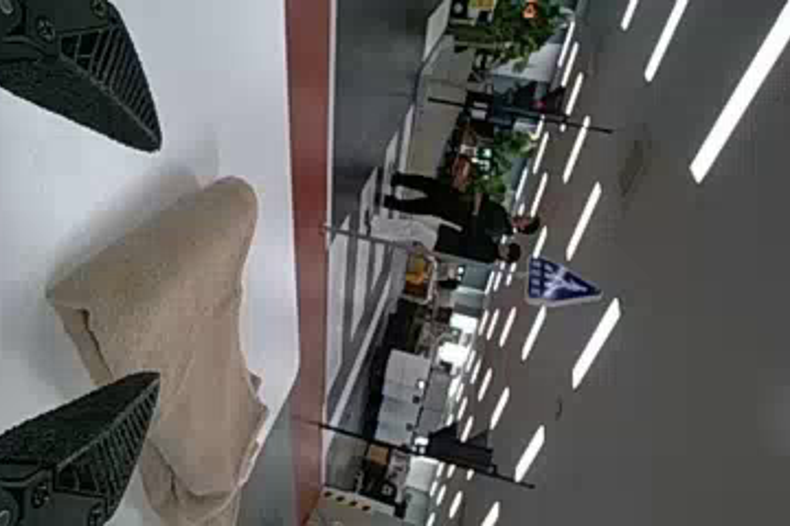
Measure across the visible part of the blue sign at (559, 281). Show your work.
Physical size ≈ 41.1 cm
Edges: (527, 281), (587, 281)
Size in pixels = 587 - 527 = 60 px
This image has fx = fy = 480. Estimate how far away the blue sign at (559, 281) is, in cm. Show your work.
Distance from the camera = focal length · physical size / size in pixels = 480 · 41.1 / 60 = 328.8 cm
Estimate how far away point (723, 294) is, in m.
3.048
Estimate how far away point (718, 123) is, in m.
3.502
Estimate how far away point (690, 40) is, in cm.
459.6
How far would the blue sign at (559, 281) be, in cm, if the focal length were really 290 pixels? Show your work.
Distance from the camera = focal length · physical size / size in pixels = 290 · 41.1 / 60 = 198.7 cm
